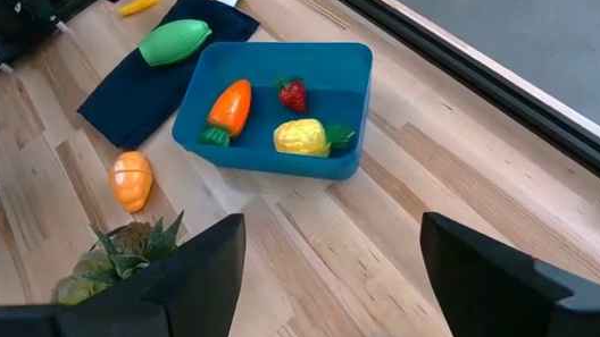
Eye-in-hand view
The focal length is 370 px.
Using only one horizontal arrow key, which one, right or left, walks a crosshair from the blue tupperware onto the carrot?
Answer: left
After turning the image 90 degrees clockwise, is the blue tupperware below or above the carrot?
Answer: below
